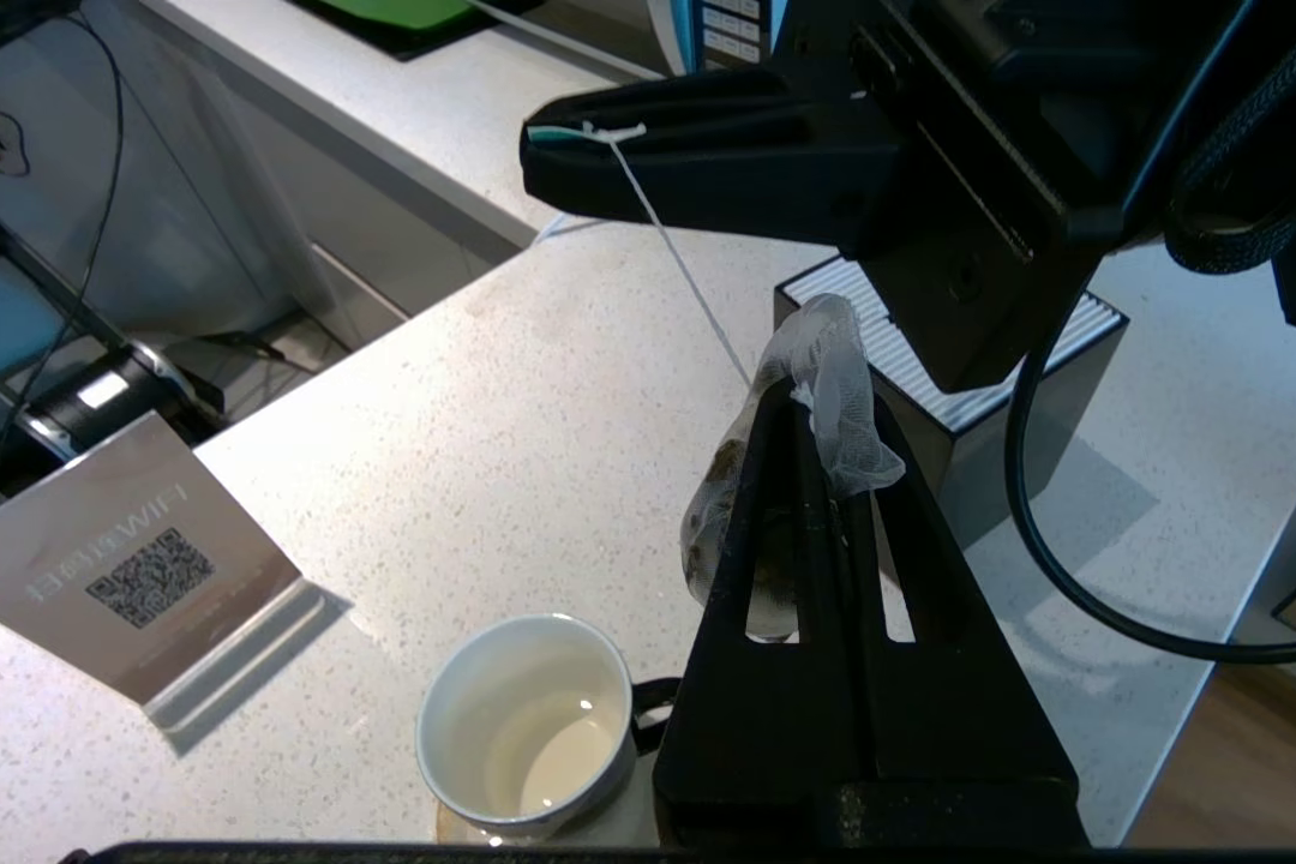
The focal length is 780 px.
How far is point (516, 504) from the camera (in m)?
0.51
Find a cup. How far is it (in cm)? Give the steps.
Pixel: (526, 719)
Edges: (475, 636), (580, 815)
Span in pixels = √((580 - 475)² + (815 - 636)²) = 208 px
Real span ≈ 9.1 cm
Depth = focal length · real span / span in pixels = 780 · 9.1 / 208 = 34.1 cm
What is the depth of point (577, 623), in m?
0.35
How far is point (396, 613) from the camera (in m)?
0.46
